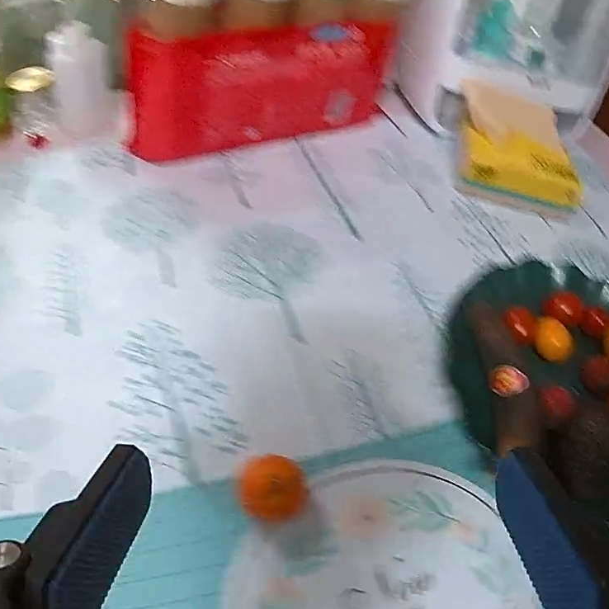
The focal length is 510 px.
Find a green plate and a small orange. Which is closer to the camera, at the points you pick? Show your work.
Green plate: pixel (524, 285), depth ≈ 40.8 cm
Small orange: pixel (271, 483), depth ≈ 27.1 cm
Compare the depths: 27.1 < 40.8
Closer to the camera: small orange
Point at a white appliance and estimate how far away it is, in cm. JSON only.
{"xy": [455, 17], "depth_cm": 44.3}
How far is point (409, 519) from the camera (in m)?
0.295
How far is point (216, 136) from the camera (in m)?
0.467
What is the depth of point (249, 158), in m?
0.493
